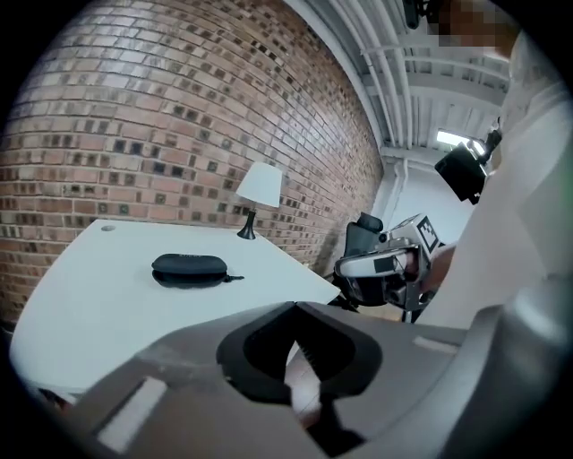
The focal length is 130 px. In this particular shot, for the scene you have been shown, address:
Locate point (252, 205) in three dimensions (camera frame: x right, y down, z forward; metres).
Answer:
(-0.206, -0.160, 0.741)

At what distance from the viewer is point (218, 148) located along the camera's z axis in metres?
0.500

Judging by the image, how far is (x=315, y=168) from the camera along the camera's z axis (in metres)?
0.970

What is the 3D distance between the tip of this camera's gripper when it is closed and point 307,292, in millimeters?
305

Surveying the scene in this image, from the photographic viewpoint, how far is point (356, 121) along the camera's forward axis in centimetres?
110.9

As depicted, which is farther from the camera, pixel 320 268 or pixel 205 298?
pixel 320 268

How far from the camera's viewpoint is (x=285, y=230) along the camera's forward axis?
100.4cm

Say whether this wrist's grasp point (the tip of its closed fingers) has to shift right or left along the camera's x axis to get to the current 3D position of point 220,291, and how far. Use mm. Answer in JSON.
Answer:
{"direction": "left", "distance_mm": 164}

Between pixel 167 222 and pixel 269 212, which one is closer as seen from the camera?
pixel 167 222

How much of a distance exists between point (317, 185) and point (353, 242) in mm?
734

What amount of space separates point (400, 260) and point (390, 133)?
2304 millimetres

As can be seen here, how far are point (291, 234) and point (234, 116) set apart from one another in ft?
2.772

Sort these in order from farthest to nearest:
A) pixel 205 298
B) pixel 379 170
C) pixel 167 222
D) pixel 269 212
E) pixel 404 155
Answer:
1. pixel 379 170
2. pixel 404 155
3. pixel 269 212
4. pixel 167 222
5. pixel 205 298

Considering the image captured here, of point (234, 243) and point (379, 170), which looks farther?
point (379, 170)

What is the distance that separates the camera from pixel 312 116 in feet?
2.451

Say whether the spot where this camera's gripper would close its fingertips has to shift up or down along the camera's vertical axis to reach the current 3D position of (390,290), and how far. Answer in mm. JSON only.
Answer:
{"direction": "down", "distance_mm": 31}

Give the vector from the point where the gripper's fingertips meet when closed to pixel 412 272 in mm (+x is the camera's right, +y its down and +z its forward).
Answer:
(163, 1, 36)

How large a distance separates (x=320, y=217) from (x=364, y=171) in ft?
3.579

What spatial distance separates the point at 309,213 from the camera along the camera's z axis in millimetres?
1131

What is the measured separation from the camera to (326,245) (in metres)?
1.588

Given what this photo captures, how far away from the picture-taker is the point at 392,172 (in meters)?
2.244

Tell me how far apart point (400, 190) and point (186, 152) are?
2.987 meters

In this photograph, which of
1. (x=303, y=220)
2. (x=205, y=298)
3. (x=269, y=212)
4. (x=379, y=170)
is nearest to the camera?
(x=205, y=298)

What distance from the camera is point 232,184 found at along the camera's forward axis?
61.4 cm

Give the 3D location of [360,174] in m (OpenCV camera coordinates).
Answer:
(0.929, -0.782, 1.564)

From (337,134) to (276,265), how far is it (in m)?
1.198

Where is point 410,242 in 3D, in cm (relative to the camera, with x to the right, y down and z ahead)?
(17.7, 1.2, 15.8)
